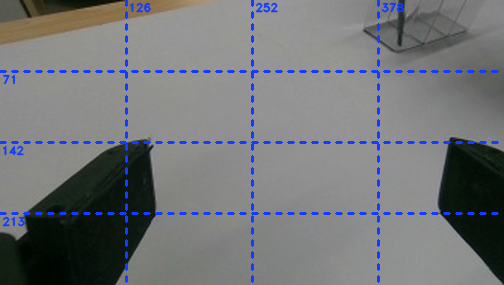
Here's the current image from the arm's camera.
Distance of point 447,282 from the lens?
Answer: 18.7 cm
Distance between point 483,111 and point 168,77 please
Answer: 29.4 cm
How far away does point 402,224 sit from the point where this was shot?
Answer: 21.3 cm
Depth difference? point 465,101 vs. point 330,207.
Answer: 7.8 cm
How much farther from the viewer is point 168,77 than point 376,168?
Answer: 6.8 cm
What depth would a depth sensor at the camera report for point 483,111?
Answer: 29.0 cm
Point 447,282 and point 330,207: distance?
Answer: 7.9 cm
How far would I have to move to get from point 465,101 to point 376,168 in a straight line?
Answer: 13.3 cm
